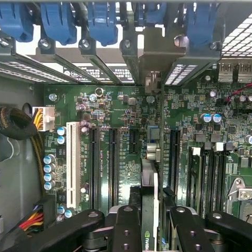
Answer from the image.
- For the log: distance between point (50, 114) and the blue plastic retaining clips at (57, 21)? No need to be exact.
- 0.13 m
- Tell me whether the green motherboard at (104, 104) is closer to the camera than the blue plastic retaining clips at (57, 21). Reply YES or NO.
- NO
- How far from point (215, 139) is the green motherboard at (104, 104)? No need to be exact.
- 0.12 m
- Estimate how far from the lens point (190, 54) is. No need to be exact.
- 0.10 m
